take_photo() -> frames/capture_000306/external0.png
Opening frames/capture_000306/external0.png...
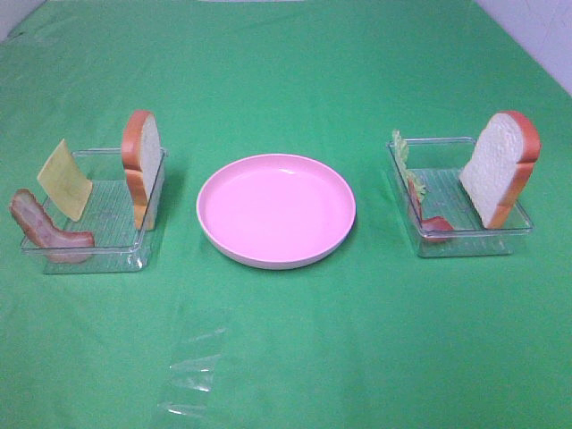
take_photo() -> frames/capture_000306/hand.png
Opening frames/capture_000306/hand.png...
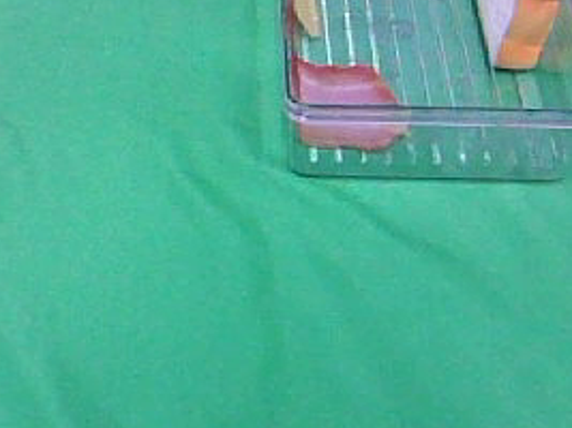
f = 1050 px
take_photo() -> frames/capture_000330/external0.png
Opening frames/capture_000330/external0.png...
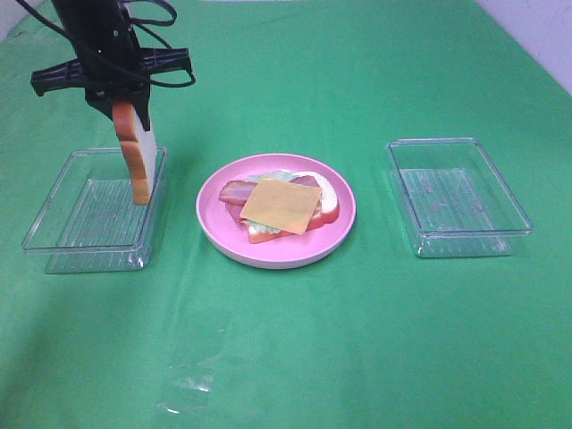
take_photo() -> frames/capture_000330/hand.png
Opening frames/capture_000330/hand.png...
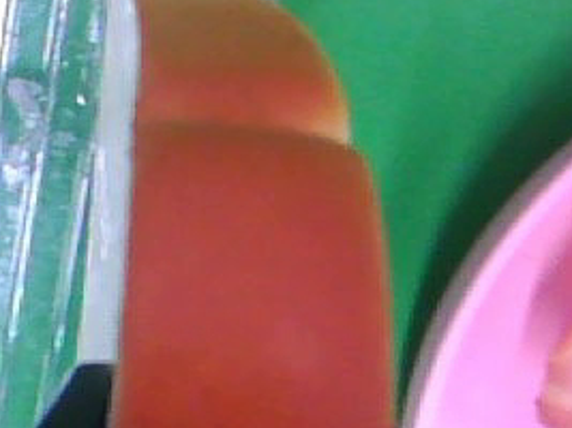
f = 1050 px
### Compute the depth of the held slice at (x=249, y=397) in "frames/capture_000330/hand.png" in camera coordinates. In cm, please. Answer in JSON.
{"result_cm": 7.1}

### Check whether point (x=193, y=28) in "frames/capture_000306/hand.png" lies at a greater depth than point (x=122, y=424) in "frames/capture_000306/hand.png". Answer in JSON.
{"result": true}

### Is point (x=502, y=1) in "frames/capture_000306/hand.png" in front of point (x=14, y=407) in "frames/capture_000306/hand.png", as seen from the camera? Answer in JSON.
{"result": false}

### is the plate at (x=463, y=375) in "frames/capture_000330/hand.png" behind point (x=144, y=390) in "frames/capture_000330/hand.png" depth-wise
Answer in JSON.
{"result": true}

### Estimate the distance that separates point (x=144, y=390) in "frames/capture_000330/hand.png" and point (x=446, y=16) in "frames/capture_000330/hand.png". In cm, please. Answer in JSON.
{"result_cm": 19.4}

